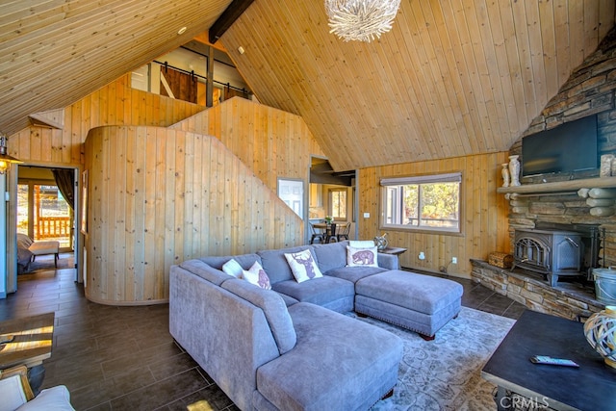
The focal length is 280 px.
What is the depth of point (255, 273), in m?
2.869
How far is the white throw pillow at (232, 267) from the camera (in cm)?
283.0
